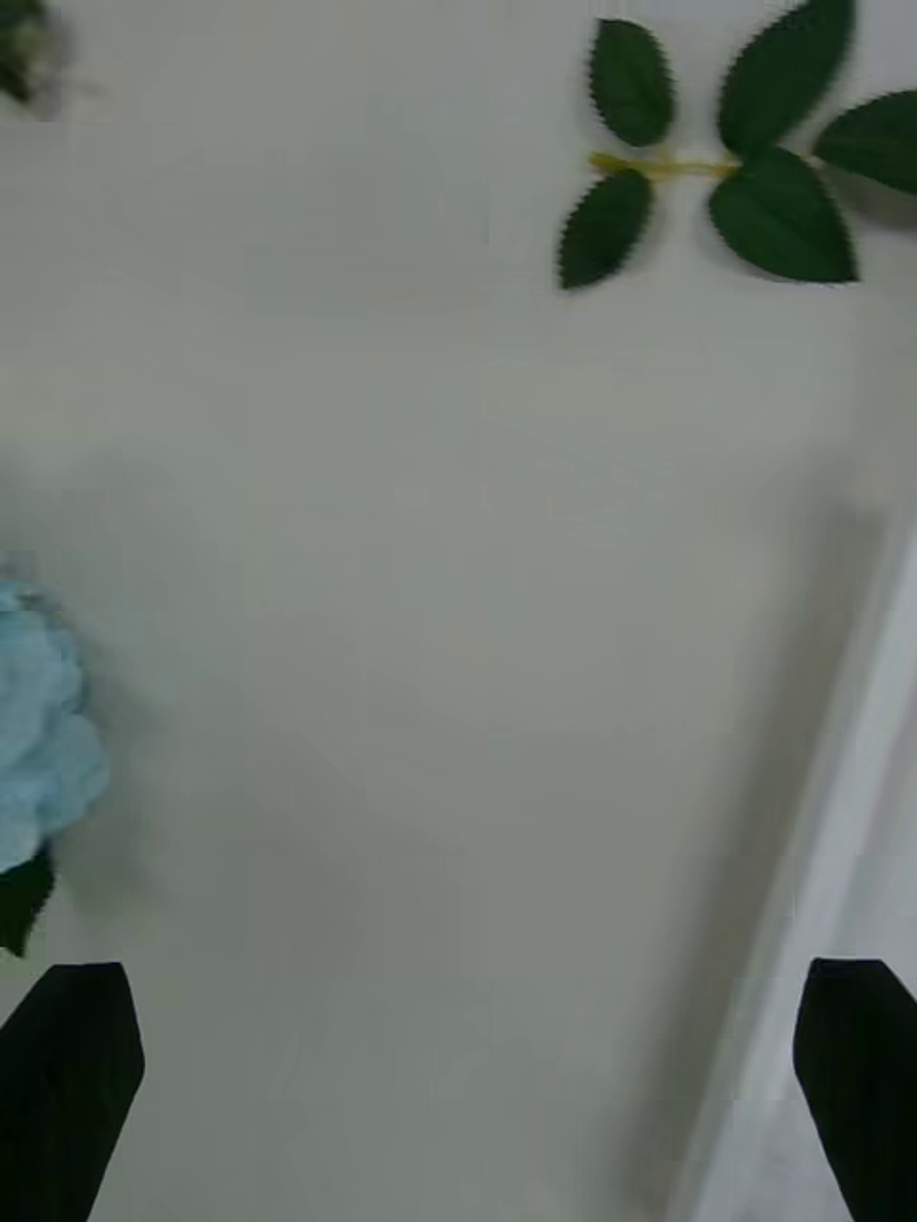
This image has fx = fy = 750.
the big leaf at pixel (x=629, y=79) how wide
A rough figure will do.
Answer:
approximately 3 centimeters
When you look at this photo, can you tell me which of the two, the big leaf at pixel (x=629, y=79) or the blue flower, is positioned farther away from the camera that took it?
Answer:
the blue flower
